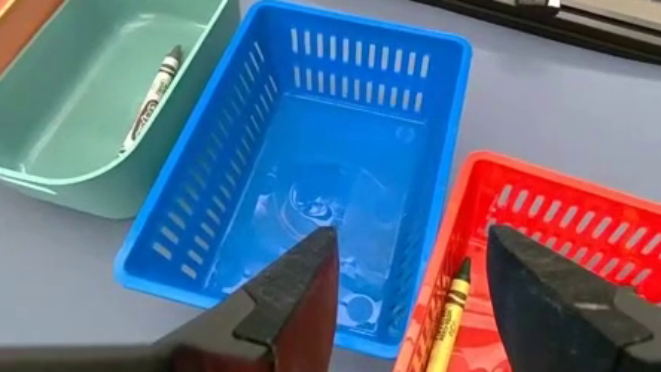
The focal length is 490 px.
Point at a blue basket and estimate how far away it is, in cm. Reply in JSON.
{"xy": [319, 137], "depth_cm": 26.9}
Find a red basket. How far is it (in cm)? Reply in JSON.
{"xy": [660, 250], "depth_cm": 20.2}
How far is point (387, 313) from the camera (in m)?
0.219
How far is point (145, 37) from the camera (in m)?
0.302
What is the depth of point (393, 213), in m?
0.247
